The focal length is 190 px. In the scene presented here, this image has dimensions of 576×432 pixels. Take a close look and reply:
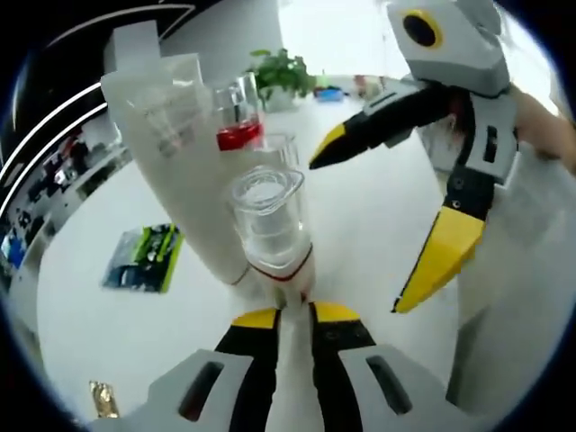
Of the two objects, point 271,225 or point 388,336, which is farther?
point 388,336

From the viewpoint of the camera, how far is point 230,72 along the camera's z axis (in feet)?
6.700

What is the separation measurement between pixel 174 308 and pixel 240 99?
0.655ft

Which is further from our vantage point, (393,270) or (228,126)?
(393,270)

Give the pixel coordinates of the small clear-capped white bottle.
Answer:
(271, 225)

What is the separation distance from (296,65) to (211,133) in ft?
2.921

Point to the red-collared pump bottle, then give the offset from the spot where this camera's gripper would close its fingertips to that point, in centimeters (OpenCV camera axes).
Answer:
(237, 117), offset (-3.4, -11.6, -1.2)

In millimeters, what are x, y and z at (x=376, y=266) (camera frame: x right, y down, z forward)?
(82, 50, 170)

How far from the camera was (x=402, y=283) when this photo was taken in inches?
5.92

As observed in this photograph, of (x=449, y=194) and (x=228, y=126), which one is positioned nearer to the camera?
(x=449, y=194)

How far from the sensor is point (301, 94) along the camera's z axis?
2.745 feet

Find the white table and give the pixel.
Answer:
(378, 225)

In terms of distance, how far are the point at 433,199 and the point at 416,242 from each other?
0.103 metres

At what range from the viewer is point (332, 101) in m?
0.960

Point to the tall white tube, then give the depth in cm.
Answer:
(175, 152), 7.6 cm

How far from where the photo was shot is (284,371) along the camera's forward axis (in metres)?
0.109

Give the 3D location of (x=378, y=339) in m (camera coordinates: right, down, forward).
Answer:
(0.068, 0.099, 0.117)

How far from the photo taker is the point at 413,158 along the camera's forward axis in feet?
1.087

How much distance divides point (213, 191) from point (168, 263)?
6.43 inches

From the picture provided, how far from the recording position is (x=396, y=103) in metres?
0.113

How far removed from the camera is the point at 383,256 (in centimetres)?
17.7
